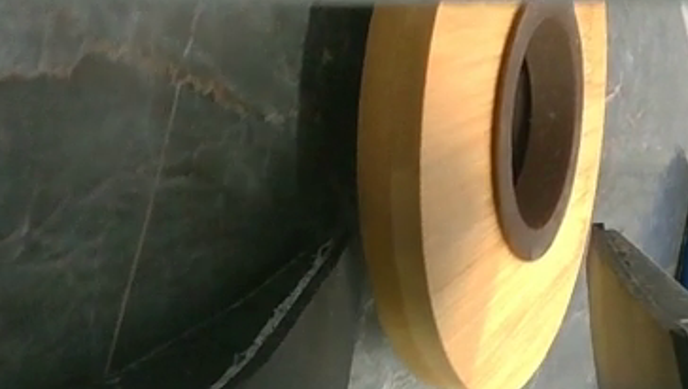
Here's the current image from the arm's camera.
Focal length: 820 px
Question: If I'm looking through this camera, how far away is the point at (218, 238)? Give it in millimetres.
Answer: 130

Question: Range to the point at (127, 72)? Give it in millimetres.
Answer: 110

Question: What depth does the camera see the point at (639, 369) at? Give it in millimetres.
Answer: 100

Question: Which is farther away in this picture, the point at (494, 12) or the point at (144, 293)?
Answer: point at (494, 12)

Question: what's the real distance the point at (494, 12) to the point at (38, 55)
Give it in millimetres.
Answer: 81

